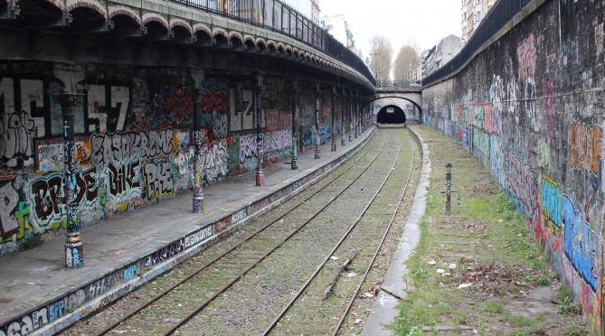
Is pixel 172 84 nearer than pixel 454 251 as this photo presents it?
No

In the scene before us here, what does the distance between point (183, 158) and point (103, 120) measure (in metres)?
4.83

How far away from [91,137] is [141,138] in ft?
7.93

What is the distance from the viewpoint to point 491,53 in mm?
22319

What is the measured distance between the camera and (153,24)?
527 inches

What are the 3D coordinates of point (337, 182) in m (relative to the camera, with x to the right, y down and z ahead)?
(1.69, 0.67, 27.21)

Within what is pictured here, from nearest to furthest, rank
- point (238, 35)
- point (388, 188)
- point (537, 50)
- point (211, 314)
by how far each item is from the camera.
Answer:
point (211, 314) < point (537, 50) < point (238, 35) < point (388, 188)

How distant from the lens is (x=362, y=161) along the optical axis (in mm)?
37028

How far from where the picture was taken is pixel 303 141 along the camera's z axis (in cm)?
4003

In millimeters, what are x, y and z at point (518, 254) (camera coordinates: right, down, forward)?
(4896, 1956, 12839)

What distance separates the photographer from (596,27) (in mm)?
8166

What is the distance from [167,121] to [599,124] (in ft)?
47.6

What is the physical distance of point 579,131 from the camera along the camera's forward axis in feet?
30.5

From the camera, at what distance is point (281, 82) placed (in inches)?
1317

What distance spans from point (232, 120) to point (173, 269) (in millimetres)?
13133

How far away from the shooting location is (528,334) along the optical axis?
8.46 metres

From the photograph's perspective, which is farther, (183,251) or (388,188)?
(388,188)

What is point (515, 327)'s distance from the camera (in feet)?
28.9

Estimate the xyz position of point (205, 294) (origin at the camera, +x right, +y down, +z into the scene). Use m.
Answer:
(-1.91, 2.50, 11.28)

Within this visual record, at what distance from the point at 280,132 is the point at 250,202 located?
48.9 ft

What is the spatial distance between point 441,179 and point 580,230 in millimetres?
16682

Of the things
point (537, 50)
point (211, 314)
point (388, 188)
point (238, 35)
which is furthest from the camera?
point (388, 188)

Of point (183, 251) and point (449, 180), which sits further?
point (449, 180)
